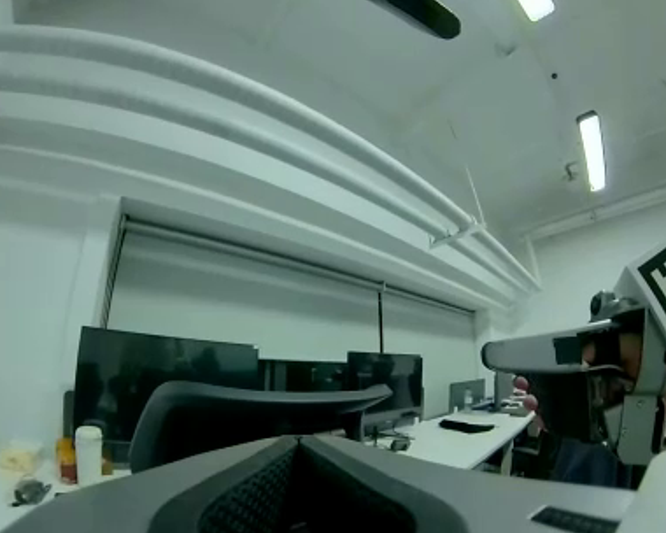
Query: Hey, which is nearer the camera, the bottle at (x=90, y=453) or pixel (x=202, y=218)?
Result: the bottle at (x=90, y=453)
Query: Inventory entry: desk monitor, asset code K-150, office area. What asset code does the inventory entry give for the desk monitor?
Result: The asset code given for the desk monitor is K-150.
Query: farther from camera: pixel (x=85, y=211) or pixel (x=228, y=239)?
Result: pixel (x=228, y=239)
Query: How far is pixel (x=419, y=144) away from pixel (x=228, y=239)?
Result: 2.14 meters
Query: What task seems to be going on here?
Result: No clear task, just an office view
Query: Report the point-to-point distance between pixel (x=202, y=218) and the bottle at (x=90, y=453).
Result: 1.01 meters
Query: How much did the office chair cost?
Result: The photo can't tell us what the chair cost.
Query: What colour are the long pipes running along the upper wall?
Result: White
